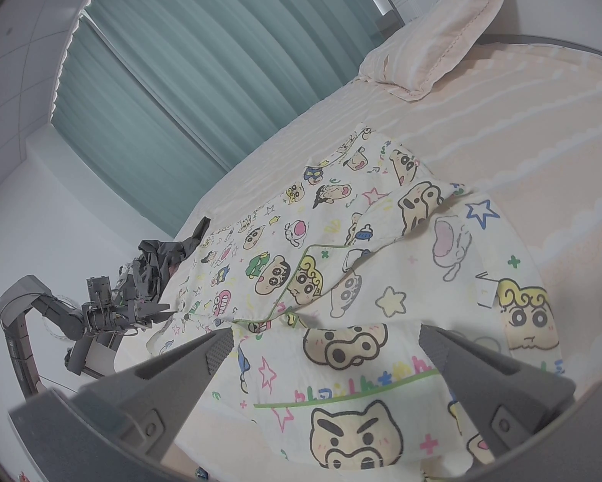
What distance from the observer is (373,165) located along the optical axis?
0.794 ft

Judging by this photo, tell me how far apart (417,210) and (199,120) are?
1.906 metres

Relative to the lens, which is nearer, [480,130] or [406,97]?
[480,130]

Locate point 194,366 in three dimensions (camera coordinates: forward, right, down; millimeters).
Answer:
(63, -41, 47)

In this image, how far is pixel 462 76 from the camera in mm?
246

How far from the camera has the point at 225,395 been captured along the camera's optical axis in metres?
0.180

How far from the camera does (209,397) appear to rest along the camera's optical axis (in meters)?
0.194

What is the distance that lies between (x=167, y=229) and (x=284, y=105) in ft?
7.124

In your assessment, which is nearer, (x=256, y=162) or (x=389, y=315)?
(x=389, y=315)

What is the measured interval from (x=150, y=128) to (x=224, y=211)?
1.698 m

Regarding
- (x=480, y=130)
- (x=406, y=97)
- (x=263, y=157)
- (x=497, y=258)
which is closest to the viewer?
(x=497, y=258)

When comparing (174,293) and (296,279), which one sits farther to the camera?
(174,293)

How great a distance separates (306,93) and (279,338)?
1612 millimetres

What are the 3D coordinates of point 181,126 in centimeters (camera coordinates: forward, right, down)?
(147.9, -109.9, -99.9)

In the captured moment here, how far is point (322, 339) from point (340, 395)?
0.114ft

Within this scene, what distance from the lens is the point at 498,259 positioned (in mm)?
88

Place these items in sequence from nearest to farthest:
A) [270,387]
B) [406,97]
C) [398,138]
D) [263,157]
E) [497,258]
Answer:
[497,258] < [270,387] < [398,138] < [406,97] < [263,157]

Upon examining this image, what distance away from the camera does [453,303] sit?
0.101m

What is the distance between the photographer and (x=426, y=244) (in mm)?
140

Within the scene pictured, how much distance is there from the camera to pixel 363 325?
11.2 cm

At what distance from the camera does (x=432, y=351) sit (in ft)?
0.236

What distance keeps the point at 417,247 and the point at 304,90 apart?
1561 mm

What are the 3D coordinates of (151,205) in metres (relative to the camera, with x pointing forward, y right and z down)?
(2.132, -1.872, -0.414)
